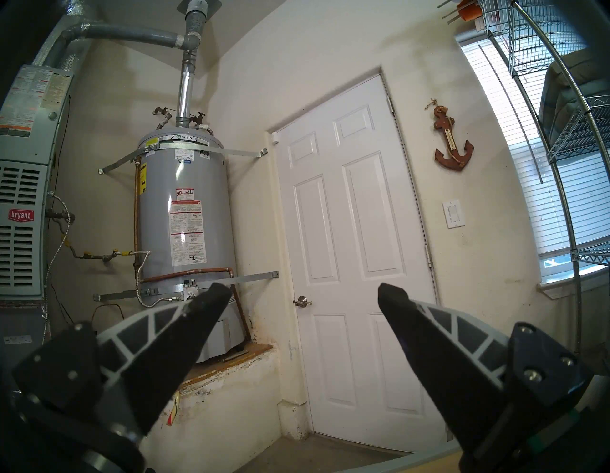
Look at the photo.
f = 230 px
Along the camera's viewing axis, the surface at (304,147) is 1.47 meters out.
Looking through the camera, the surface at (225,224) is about 1.56 meters away.
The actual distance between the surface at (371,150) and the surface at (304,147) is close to 0.46 meters.
